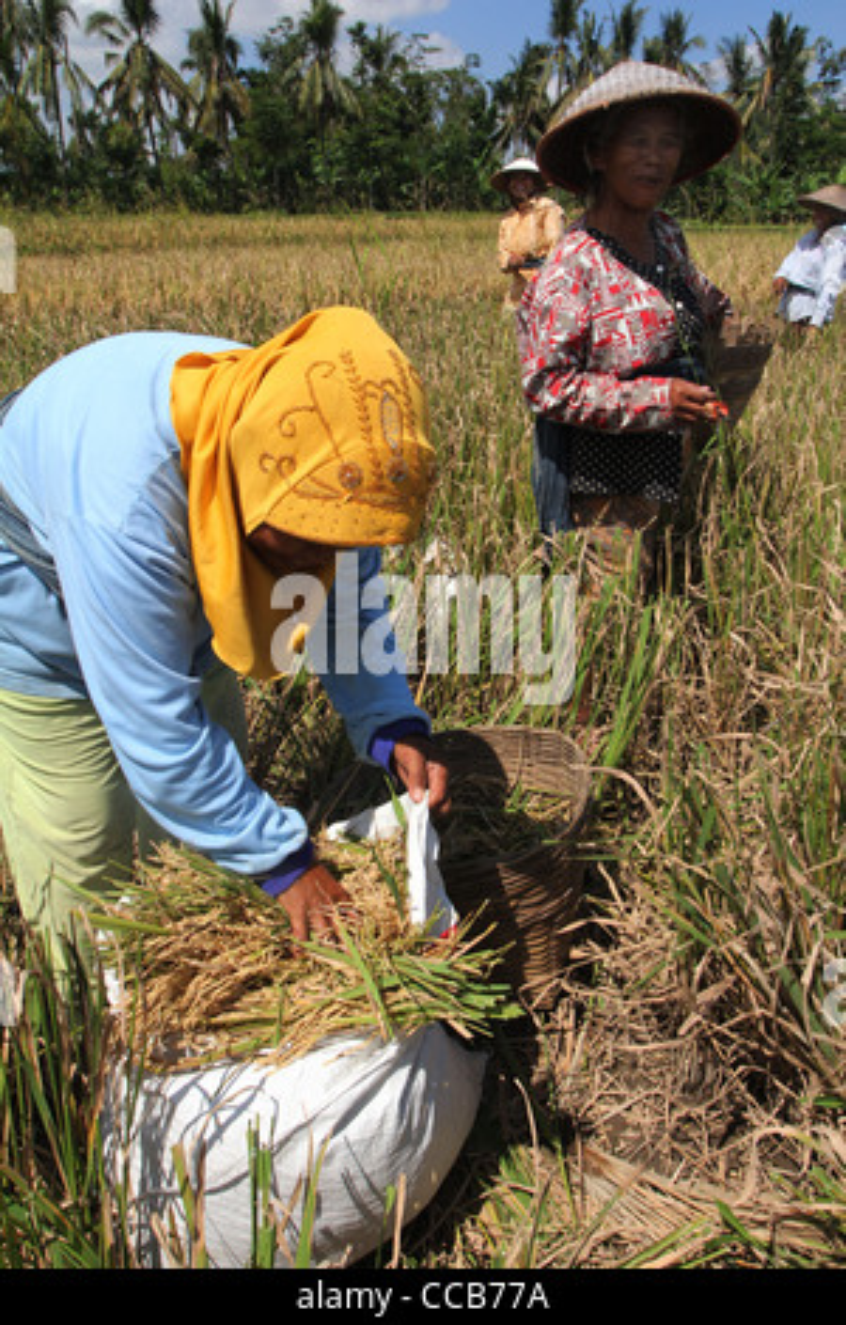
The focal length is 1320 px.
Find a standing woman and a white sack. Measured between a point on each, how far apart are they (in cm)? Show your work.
Standing woman: at (621, 305), depth ≈ 245.1 cm
White sack: at (308, 1114), depth ≈ 162.3 cm
Difference across the image ≈ 132.5 cm
Depth difference = 245.1 − 162.3 = 82.8 cm
Total distance = √(difference across the image² + depth difference²) = √(132.5² + 82.8²) = 156.2 cm
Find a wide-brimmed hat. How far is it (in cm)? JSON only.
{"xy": [630, 91], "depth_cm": 241.7}
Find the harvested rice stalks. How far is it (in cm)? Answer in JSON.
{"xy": [277, 979], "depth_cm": 174.9}
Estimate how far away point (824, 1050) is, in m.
1.76
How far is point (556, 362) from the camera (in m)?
2.42
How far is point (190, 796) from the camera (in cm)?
159.2
